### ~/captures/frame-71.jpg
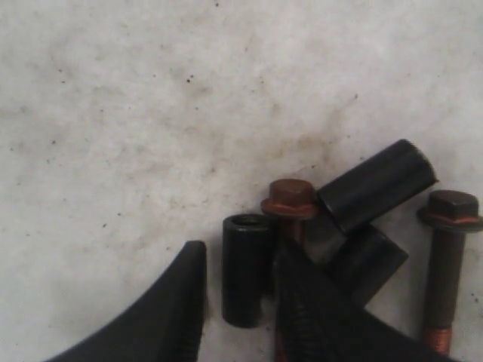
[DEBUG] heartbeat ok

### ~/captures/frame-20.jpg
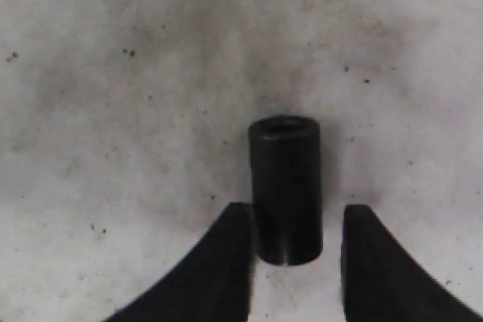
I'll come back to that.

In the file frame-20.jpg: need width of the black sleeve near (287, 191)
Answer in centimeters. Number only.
1.7
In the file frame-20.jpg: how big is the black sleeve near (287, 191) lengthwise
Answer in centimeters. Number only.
3.7
